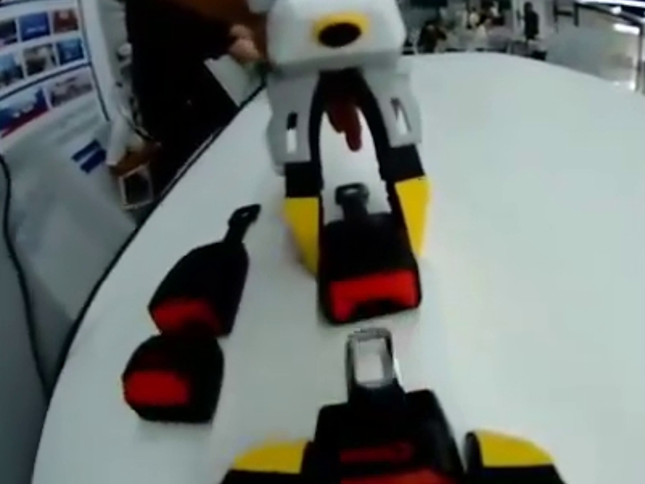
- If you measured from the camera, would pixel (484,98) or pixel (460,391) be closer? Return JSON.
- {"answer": "pixel (460,391)"}
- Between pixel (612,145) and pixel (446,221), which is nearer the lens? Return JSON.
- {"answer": "pixel (446,221)"}
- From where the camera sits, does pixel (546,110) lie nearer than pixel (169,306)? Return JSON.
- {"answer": false}
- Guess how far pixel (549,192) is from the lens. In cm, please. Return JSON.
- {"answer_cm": 24}
